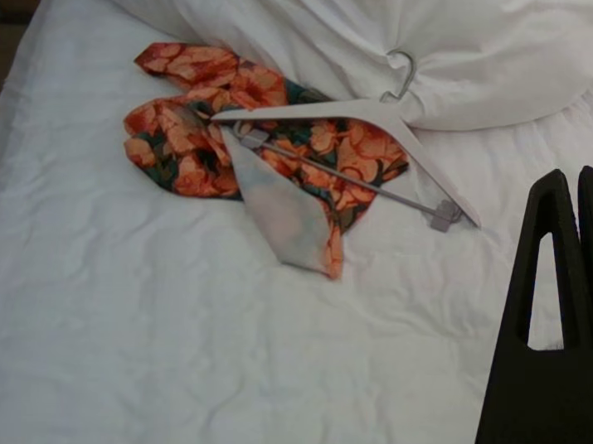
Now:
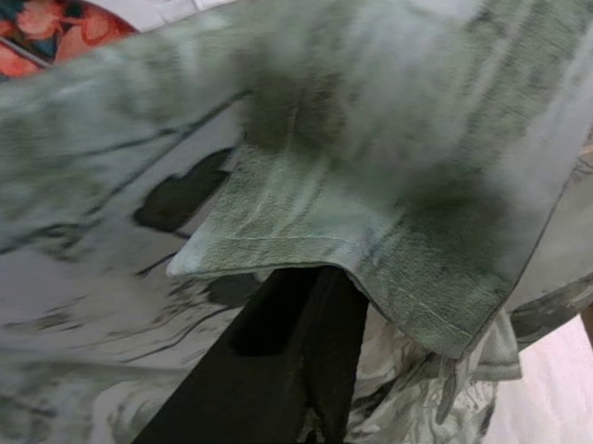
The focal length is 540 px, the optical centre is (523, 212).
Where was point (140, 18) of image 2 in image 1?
[384, 120]
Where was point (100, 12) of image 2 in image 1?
[358, 122]
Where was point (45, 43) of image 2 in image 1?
[330, 155]
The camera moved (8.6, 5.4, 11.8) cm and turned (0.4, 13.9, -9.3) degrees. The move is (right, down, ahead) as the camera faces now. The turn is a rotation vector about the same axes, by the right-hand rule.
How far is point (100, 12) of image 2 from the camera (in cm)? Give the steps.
Same point in image 1: (358, 122)
Lens distortion: small
With the camera's turn undone = (358, 122) rotated by (-0.4, -13.9, 9.3) degrees = (220, 77)
Shift in x = 220 − 100 = 120 px
Pixels from centre = 220 − 523 = -303 px
Depth = (focal length × move right − pixels from centre × move ahead) / shift = (540 × 8.6 − (-303) × 11.8) / 120 = (4644 − (-3575.4)) / 120 = 8219.4 / 120 = 68.5 cm
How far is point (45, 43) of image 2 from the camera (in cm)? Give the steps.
Same point in image 1: (330, 155)
Lens distortion: small
With the camera's turn undone = (330, 155) rotated by (-0.4, -13.9, 9.3) degrees = (179, 106)
Shift in x = 179 − 45 = 134 px
Pixels from centre = 179 − 523 = -344 px
Depth = (focal length × move right − pixels from centre × move ahead) / shift = (540 × 8.6 − (-344) × 11.8) / 134 = (4644 − (-4059.2)) / 134 = 8703.2 / 134 = 64.9 cm
